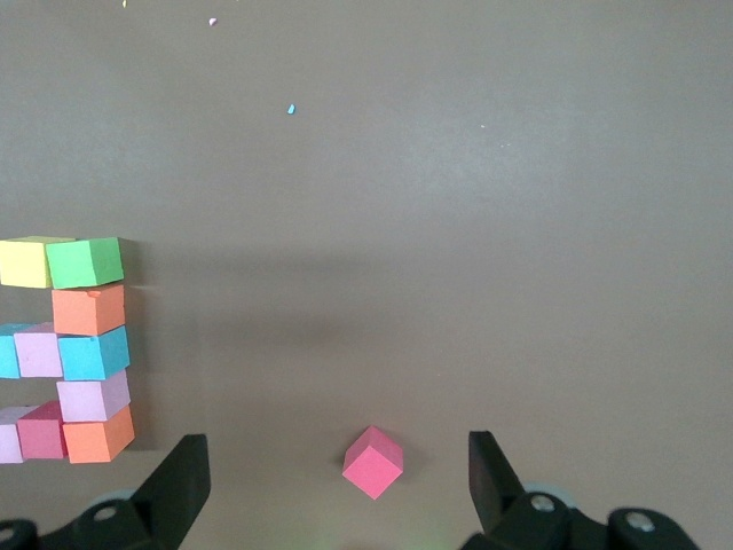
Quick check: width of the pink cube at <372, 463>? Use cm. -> 7.6 cm.
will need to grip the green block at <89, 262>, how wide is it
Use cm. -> 5.7 cm.
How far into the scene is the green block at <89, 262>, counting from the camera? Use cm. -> 56.5 cm.
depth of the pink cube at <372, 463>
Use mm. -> 596 mm.
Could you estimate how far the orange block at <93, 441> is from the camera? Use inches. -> 24.0 in.
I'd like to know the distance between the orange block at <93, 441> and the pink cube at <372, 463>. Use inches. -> 15.3 in.
